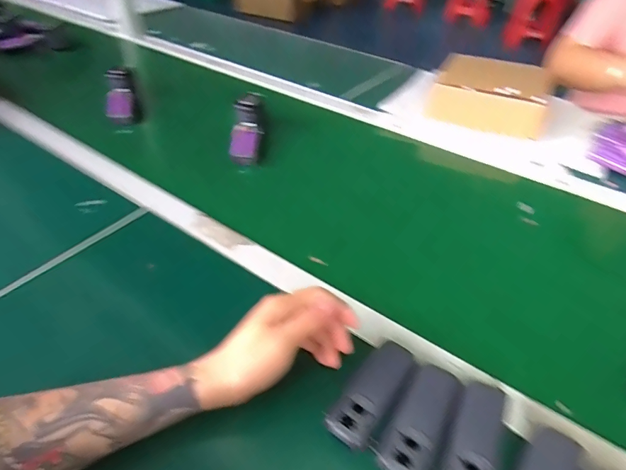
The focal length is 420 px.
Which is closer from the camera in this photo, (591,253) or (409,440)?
(409,440)

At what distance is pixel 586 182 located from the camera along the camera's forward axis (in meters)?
0.66

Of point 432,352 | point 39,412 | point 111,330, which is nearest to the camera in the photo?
point 39,412

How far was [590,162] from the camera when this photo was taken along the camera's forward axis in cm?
69.2

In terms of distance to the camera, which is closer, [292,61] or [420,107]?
[420,107]

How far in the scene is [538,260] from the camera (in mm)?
881

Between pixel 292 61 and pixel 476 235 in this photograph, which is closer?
pixel 476 235

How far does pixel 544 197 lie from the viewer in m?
0.86

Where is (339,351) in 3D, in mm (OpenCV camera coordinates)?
(25, 111, 398)

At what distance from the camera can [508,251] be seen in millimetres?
896

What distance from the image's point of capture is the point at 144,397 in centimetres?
33.9

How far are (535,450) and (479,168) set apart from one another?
0.63m

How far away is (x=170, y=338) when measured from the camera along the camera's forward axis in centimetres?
64.9

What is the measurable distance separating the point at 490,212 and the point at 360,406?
64.2 cm

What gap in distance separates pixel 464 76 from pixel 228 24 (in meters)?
0.67

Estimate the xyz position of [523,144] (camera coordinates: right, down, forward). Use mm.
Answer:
(376, -161, 745)

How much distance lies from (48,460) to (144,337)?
31.9 centimetres

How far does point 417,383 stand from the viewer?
0.39m

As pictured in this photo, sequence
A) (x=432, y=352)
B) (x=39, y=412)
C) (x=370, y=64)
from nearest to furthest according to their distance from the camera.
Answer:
1. (x=39, y=412)
2. (x=432, y=352)
3. (x=370, y=64)

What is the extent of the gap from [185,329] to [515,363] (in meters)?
0.70

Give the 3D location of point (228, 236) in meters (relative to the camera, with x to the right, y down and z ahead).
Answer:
(-0.112, 0.001, 0.554)

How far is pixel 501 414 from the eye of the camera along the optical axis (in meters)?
0.37

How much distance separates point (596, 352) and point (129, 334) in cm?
87.8
